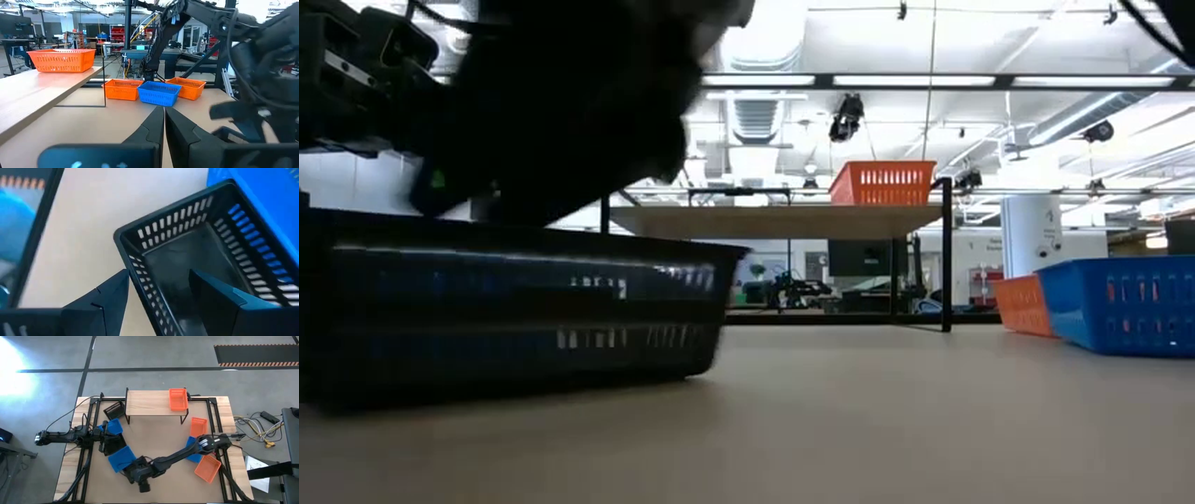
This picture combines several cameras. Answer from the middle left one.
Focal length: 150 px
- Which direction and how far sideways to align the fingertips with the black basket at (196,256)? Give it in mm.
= 39 right
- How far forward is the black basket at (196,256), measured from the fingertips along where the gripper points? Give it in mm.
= 52
